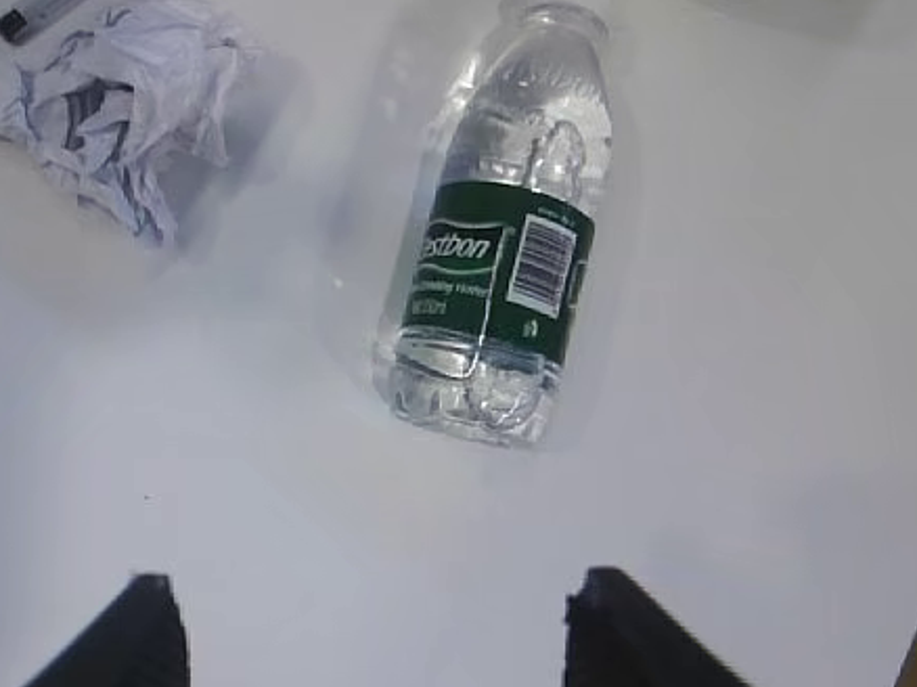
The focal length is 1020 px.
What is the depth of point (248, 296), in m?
0.376
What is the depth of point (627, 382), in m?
0.423
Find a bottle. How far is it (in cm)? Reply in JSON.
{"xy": [470, 371], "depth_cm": 34.5}
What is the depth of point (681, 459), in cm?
42.9
